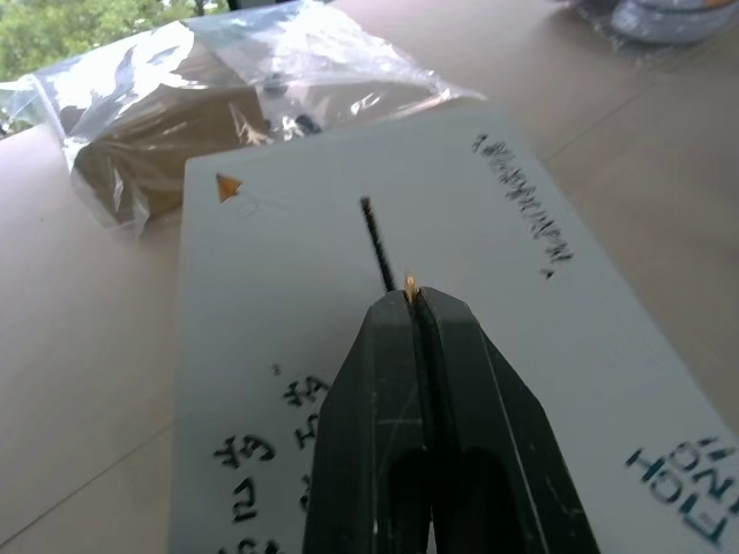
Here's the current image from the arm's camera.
Input: Of the gold coin seen at [410, 285] and point [14, 401], which one is farther from the camera?
Output: Point [14, 401].
Input: How far off is point [240, 88] from whoever took this picture? In cm, please.
Output: 33.7 cm.
Input: quick q: point [599, 124] farther from cam than point [12, 249]?
Output: Yes.
Input: How far does point [301, 308] lie from the point of view of this shot? In cm, please.
Output: 11.8 cm.
Input: Point [17, 290]: less than 24 cm from camera?
Output: No.
Input: Looking at this photo, what's the depth of point [125, 442]? In cm, please.
Output: 23.9 cm.
Input: What's the distance between the gold coin seen at [410, 285] and point [240, 88]? In cm, please.
Output: 28.5 cm.
Input: Checking: how far is point [301, 308] from point [125, 442]? In cm, please.
Output: 18.4 cm.
